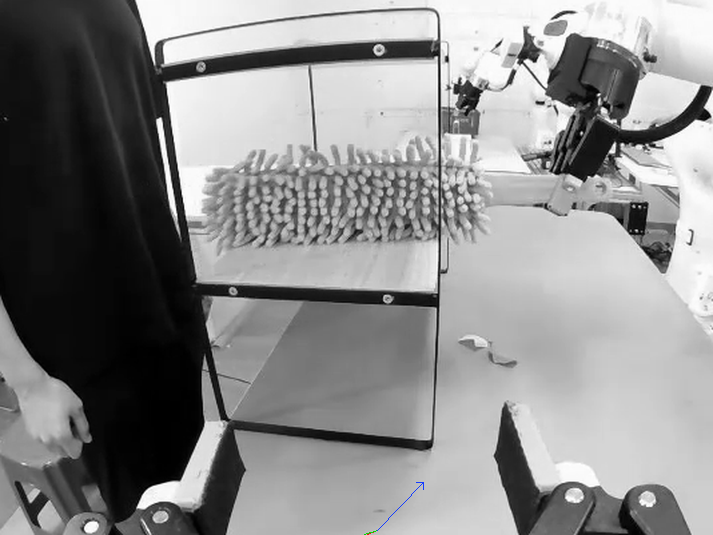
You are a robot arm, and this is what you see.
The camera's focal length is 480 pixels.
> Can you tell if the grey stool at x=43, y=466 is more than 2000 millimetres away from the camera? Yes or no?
No.
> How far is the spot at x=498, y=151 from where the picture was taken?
2184 millimetres.
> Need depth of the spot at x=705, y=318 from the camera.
830 millimetres.
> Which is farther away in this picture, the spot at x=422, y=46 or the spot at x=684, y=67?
The spot at x=684, y=67.
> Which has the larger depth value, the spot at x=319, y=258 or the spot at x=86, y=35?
The spot at x=86, y=35.
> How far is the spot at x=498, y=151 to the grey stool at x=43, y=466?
2166 millimetres.
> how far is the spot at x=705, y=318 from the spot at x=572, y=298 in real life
452 millimetres.
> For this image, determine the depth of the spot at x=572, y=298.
669 millimetres.
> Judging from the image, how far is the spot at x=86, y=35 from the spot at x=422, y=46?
454 millimetres.
